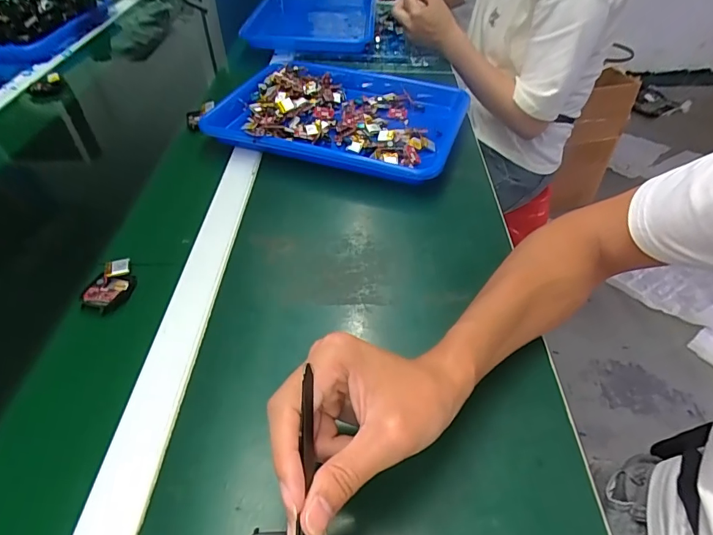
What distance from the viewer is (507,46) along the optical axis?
789 millimetres

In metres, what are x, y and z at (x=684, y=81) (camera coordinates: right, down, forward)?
(1.630, -0.923, 2.169)

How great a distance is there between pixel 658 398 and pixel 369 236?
1.03m

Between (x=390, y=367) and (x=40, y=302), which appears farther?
(x=40, y=302)

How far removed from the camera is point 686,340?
3.954 feet

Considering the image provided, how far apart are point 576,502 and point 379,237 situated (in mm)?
290

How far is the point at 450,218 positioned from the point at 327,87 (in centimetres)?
32.1

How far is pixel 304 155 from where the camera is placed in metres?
0.55

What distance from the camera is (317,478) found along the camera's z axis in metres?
0.23

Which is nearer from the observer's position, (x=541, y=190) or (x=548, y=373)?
(x=548, y=373)

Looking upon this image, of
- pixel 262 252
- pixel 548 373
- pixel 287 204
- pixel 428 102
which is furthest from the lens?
pixel 428 102

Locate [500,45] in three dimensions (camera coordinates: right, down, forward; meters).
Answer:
(0.264, -0.405, 0.798)

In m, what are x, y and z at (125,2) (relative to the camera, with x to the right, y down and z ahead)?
(-0.566, -0.649, 1.067)

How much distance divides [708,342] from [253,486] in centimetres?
136.0

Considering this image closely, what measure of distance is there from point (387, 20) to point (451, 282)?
74.7cm

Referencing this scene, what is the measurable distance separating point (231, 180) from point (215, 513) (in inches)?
15.33

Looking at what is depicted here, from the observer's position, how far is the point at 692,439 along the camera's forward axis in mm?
488

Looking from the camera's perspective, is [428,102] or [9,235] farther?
[9,235]

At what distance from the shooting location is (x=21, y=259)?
1.20m

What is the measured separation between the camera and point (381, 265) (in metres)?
0.45

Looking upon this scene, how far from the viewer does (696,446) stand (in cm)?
46.5

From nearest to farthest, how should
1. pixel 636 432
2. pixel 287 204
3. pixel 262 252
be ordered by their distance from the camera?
pixel 262 252, pixel 287 204, pixel 636 432

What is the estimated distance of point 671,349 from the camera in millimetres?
1203
